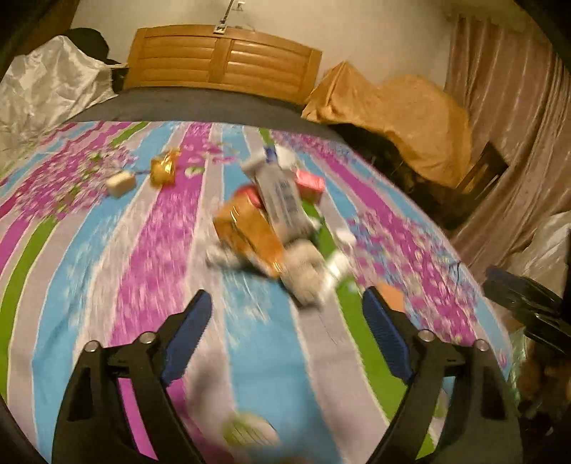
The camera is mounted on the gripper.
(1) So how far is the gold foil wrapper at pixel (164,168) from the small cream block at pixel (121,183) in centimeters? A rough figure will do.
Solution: The gold foil wrapper at pixel (164,168) and the small cream block at pixel (121,183) are 8 centimetres apart.
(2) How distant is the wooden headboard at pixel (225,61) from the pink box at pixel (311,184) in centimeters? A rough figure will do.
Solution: A straight line from the pink box at pixel (311,184) to the wooden headboard at pixel (225,61) would be 147 centimetres long.
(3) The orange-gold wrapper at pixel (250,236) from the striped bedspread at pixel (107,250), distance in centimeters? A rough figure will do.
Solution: The segment joining the orange-gold wrapper at pixel (250,236) and the striped bedspread at pixel (107,250) has a length of 18 centimetres.
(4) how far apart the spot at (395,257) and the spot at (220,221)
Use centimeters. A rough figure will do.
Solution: As the crow flies, the spot at (395,257) to the spot at (220,221) is 30 centimetres.
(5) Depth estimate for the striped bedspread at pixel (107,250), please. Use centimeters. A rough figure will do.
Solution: Judging by eye, the striped bedspread at pixel (107,250) is 20 centimetres from the camera.
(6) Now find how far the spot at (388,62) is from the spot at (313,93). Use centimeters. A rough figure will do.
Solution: A string stretched from the spot at (313,93) to the spot at (388,62) would measure 92 centimetres.
